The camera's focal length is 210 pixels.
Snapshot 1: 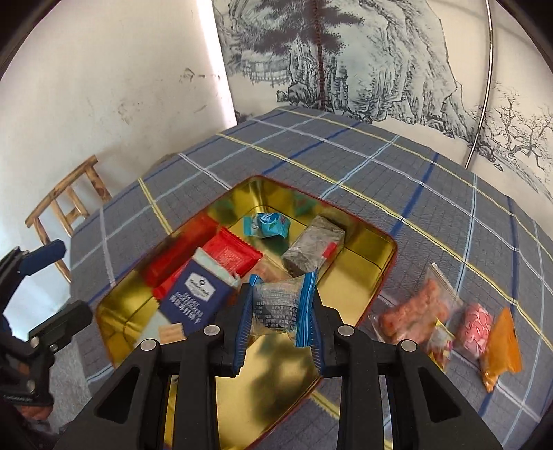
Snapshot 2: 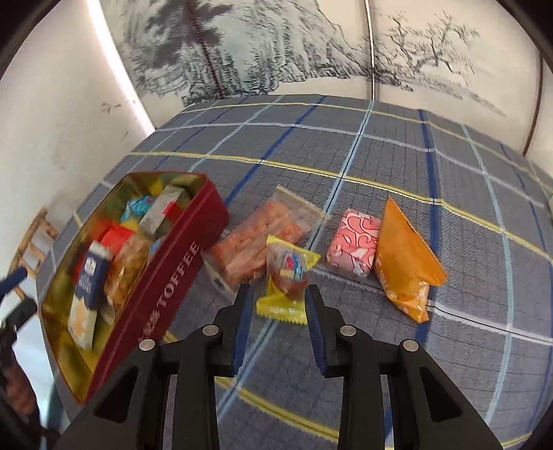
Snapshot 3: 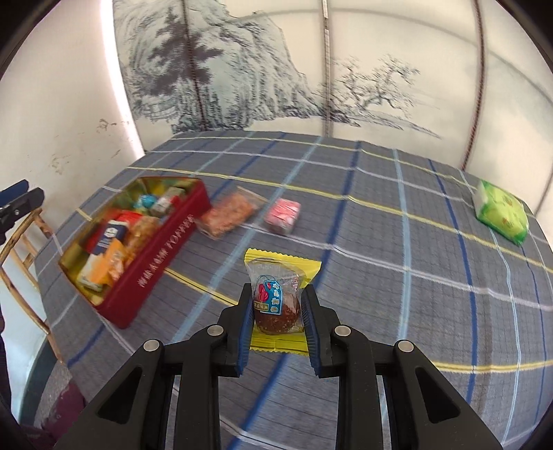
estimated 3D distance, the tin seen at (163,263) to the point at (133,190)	20.7cm.
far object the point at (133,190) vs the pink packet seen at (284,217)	The point at (133,190).
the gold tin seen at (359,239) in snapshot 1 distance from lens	19.3cm.
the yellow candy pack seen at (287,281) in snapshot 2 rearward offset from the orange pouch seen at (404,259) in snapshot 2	2.2cm.
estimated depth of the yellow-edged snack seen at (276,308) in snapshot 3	10.4cm.
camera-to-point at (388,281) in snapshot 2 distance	11.9cm.
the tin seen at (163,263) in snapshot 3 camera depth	23.7cm.
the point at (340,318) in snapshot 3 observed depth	19.0cm.
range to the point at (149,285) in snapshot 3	21.8cm.
